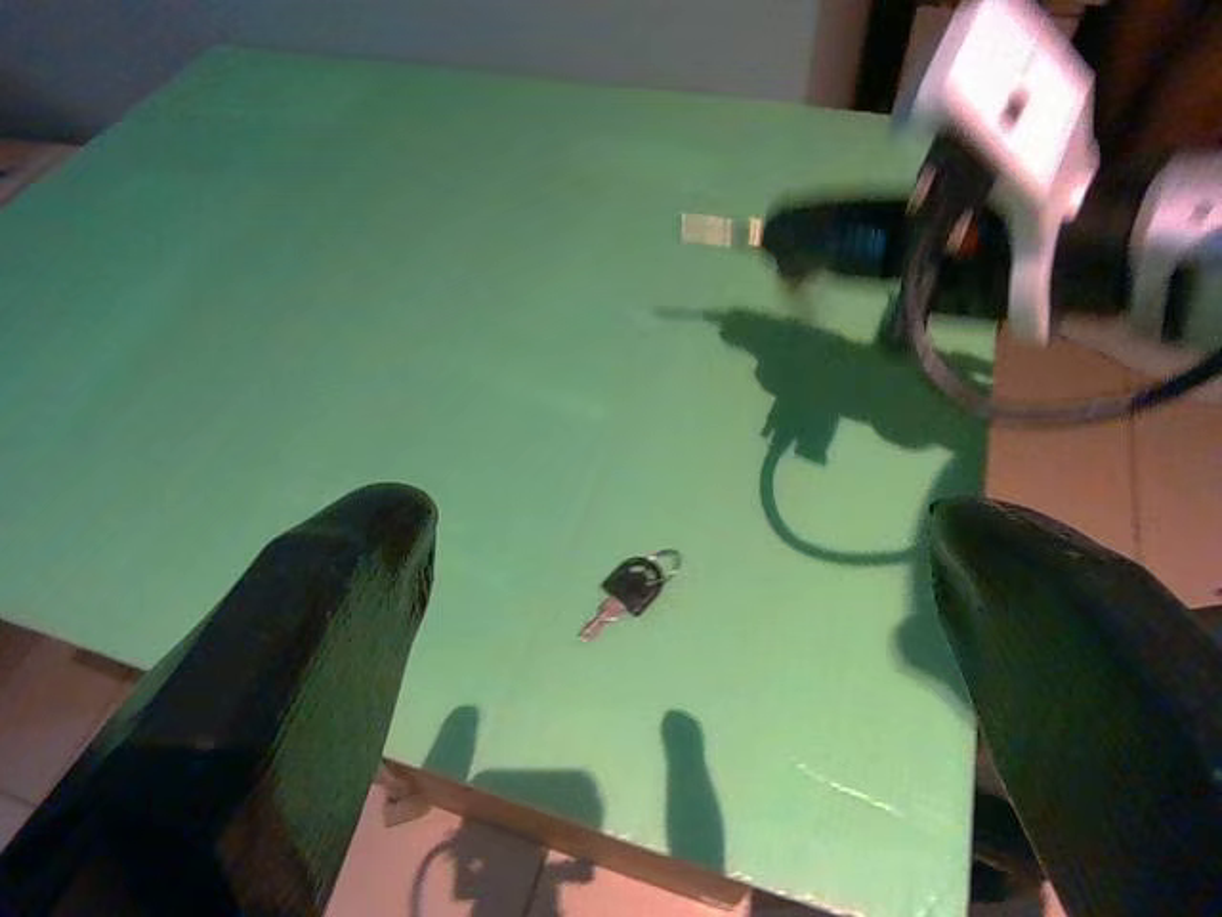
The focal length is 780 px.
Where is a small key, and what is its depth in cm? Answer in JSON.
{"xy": [634, 583], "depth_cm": 31.8}
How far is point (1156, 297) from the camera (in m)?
0.223
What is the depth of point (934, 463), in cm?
34.7
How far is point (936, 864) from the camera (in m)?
0.259
